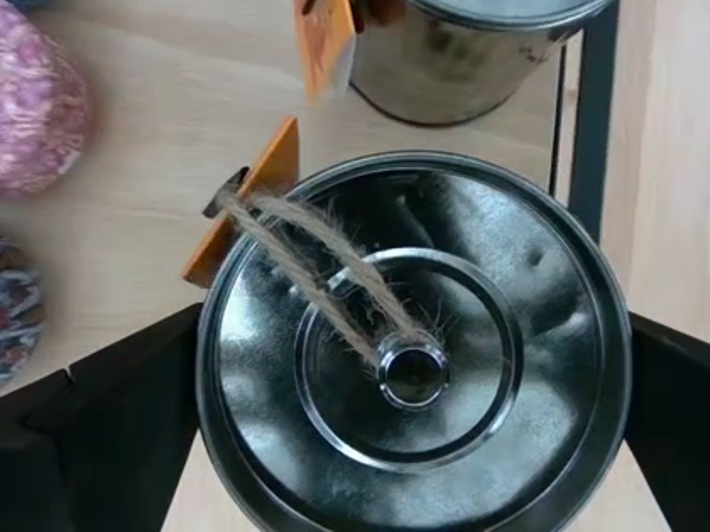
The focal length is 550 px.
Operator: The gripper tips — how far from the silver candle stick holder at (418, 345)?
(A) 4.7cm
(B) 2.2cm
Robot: (B)
